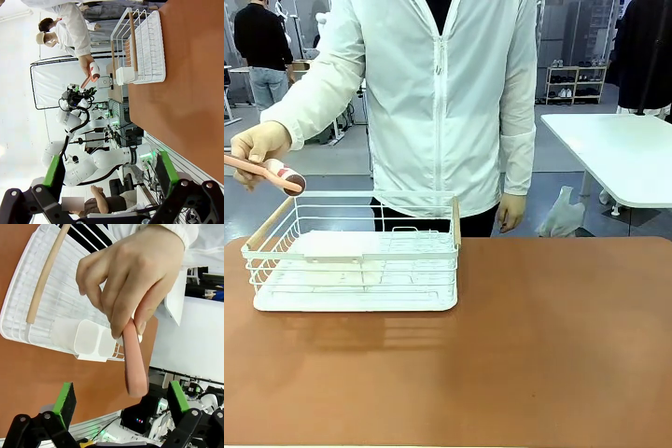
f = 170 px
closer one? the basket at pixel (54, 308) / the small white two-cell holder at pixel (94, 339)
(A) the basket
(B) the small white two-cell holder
B
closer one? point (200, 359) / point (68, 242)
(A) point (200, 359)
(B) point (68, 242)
B
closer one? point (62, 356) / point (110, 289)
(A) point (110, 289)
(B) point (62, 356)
A
